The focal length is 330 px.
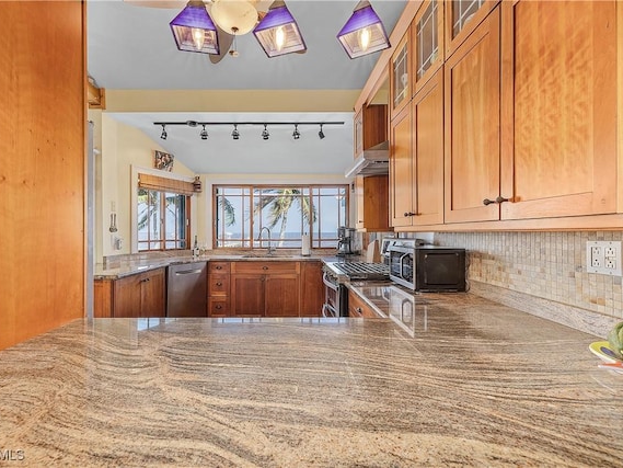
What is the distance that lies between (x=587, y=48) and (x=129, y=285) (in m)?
3.10

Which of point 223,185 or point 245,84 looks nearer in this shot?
point 245,84

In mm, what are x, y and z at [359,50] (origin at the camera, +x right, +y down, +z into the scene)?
(228, -873, 1570)

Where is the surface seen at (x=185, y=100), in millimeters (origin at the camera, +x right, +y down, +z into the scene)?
(-1215, -1284, 3097)

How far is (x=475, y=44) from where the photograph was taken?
1.17 meters

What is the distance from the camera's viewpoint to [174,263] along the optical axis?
12.1 ft

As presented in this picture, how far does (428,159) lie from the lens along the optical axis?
159 centimetres

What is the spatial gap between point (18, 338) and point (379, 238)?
3.34 m

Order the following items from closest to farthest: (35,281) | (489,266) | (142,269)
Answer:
(35,281)
(489,266)
(142,269)

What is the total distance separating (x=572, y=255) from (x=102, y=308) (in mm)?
2892

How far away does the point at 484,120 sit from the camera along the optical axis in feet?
3.72

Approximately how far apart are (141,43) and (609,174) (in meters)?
3.02

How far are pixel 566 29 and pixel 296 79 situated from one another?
8.23 ft

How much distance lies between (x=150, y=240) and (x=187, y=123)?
1551 millimetres

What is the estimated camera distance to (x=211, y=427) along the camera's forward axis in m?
0.50

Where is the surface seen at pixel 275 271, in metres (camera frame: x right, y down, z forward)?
(-0.47, 0.48, 4.20)

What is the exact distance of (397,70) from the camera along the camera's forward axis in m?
2.07

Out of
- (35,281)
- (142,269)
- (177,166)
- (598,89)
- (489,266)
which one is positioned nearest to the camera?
(598,89)

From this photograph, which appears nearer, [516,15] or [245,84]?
[516,15]

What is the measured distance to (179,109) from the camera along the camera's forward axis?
10.2ft

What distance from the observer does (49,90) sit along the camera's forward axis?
96 centimetres

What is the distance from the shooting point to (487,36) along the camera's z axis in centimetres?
110

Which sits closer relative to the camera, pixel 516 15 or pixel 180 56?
pixel 516 15
